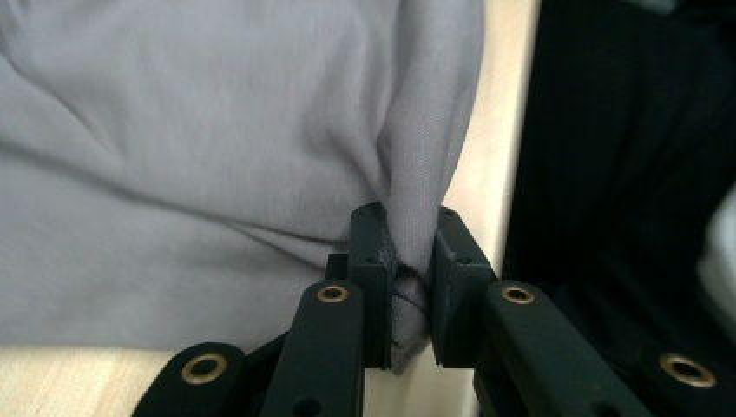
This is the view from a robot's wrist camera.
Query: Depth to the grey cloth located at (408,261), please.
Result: 8.6 cm
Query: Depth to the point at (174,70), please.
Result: 13.0 cm
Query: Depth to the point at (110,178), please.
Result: 10.9 cm
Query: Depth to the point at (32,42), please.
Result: 13.3 cm
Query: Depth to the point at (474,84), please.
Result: 13.0 cm
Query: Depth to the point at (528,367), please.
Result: 5.3 cm
